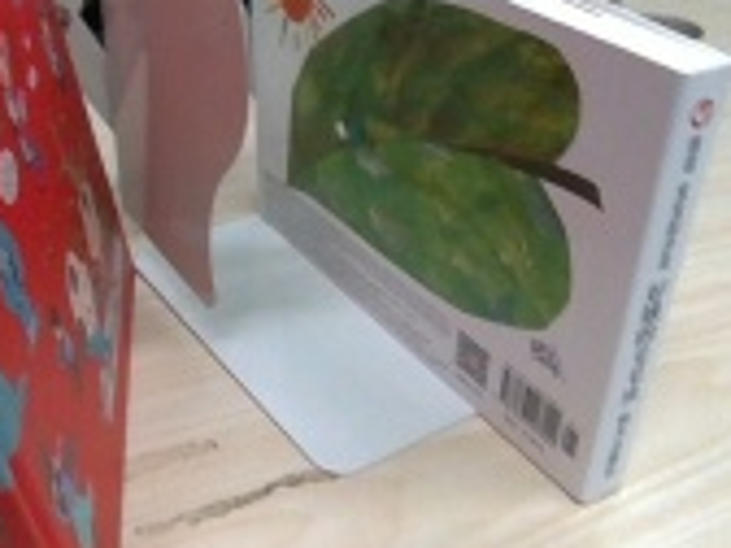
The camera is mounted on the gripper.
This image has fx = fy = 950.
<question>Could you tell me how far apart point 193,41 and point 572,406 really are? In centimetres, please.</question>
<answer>About 14 cm.</answer>
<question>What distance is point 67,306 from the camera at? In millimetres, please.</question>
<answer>About 232 mm.</answer>
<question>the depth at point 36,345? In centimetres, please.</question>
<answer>About 20 cm.</answer>
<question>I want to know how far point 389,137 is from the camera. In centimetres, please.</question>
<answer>About 29 cm.</answer>
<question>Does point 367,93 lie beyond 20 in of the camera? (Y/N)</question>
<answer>N.</answer>
